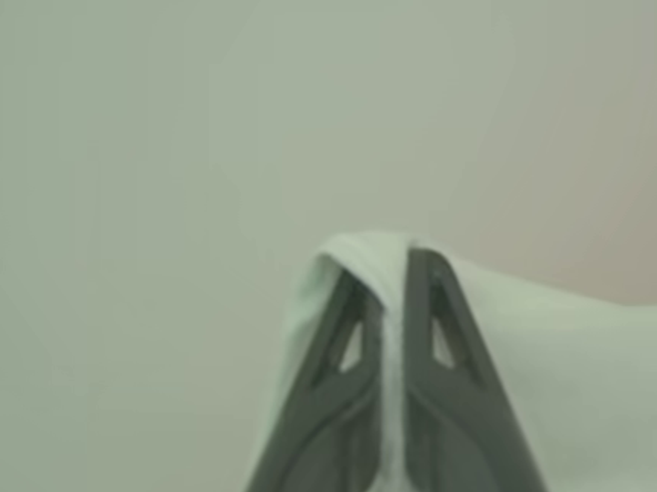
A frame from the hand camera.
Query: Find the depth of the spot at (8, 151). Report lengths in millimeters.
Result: approx. 253 mm
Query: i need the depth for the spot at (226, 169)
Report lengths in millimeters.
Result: approx. 271 mm
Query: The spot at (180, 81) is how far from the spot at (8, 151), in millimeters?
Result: approx. 62 mm
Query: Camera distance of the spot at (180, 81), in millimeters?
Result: approx. 263 mm
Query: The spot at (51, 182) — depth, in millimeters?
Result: approx. 257 mm
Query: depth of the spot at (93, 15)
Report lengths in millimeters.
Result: approx. 255 mm
